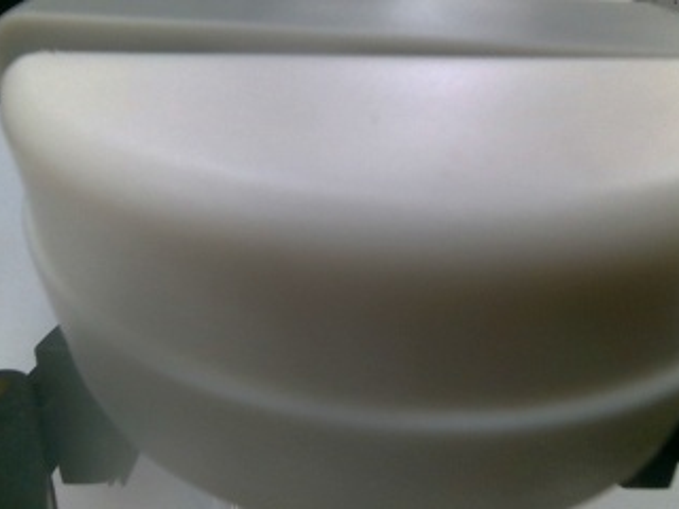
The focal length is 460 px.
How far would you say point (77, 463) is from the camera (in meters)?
0.067

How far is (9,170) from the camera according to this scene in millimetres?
274

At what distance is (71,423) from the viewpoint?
2.61 inches

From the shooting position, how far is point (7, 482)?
44 millimetres

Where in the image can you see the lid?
[361, 213]
